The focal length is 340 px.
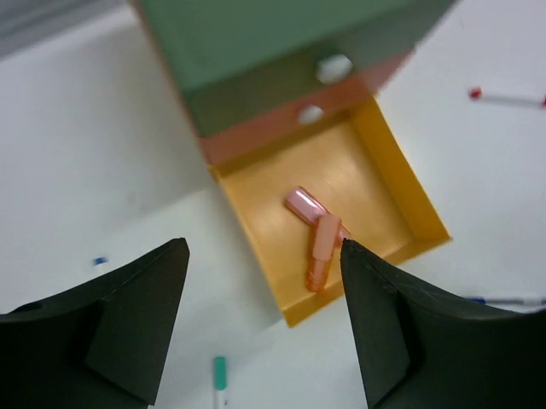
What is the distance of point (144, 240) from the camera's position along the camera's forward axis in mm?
361

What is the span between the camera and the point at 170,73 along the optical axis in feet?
0.550

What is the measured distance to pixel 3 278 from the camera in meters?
0.343

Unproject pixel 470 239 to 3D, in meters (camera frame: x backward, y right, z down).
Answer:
(-0.395, 0.231, 0.041)

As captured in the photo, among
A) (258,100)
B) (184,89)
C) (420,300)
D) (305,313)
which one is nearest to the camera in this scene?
(420,300)

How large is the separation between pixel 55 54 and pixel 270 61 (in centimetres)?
34.7

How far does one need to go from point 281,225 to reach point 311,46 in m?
0.225

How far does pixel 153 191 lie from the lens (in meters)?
0.371

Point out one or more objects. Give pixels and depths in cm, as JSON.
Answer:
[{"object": "yellow drawer", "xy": [256, 196], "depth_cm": 37.7}]

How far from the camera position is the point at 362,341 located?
0.115 meters

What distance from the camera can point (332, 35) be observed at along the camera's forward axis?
17.8cm

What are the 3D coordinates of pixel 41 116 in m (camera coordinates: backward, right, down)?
(-0.372, -0.264, -0.100)

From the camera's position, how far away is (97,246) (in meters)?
0.356

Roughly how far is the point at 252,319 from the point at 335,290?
0.308ft

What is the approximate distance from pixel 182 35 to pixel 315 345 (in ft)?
1.047

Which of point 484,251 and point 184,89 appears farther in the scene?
point 484,251

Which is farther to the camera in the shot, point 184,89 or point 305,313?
point 305,313

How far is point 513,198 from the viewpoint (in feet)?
1.337
